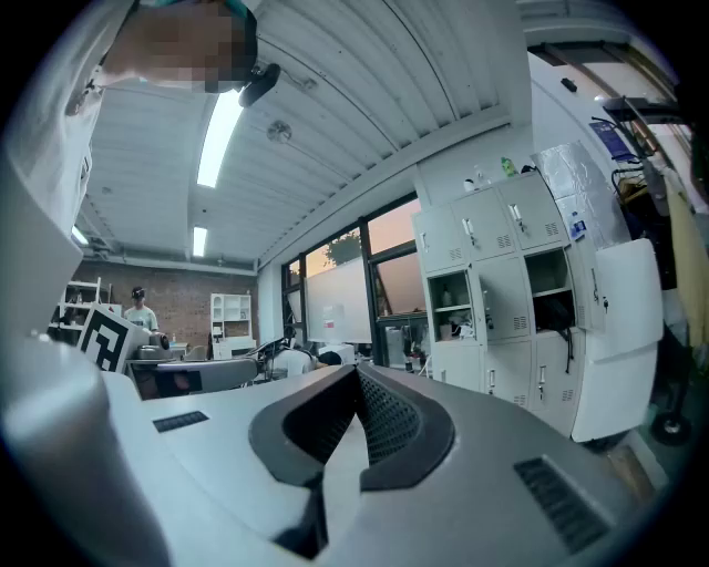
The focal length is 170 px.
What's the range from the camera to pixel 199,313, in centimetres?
approx. 307.6 cm
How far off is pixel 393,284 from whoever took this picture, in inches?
approx. 82.4 in
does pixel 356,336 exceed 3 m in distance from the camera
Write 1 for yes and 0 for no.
0
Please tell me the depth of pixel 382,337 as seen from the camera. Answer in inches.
approx. 84.8 in
